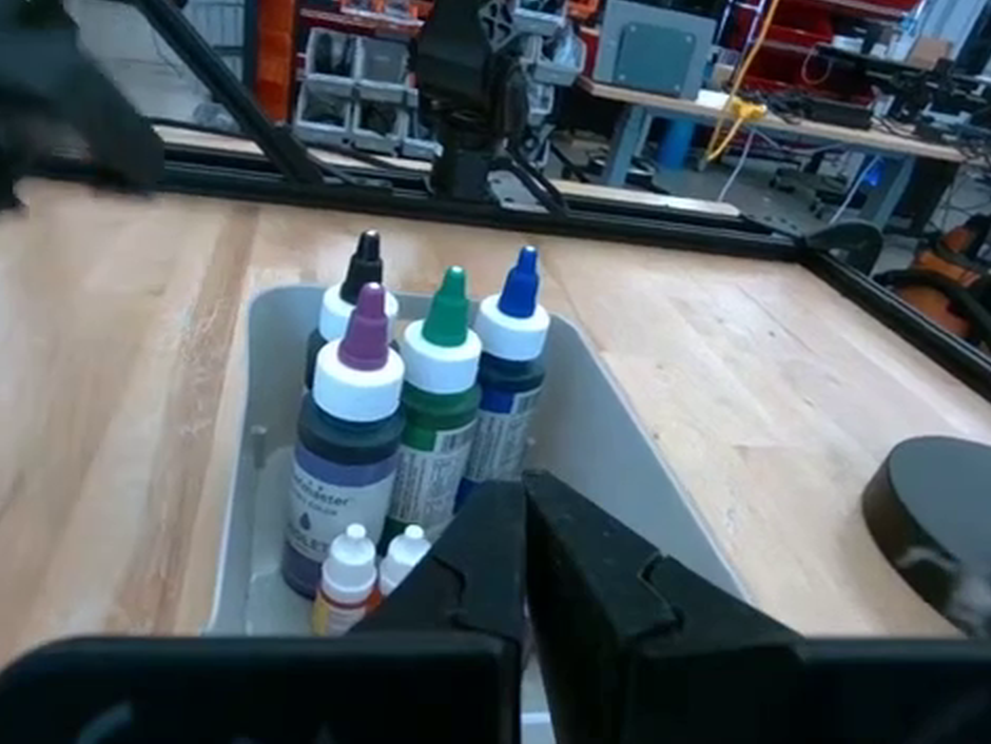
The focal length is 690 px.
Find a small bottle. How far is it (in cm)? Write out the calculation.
Position in the image: (340, 608)
Edges: (320, 575), (373, 588)
Apparent size = √((373 − 320)² + (588 − 575)²) = 55 px
True size ≈ 1.7 cm
Distance from the camera = focal length × true size / apparent size = 690 × 1.7 / 55 = 21.3 cm
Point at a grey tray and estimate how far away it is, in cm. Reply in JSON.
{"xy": [589, 441], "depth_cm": 27.3}
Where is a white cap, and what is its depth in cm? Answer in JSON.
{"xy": [509, 334], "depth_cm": 25.4}
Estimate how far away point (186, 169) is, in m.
0.557
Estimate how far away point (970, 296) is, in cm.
236.0
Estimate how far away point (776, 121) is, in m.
2.139
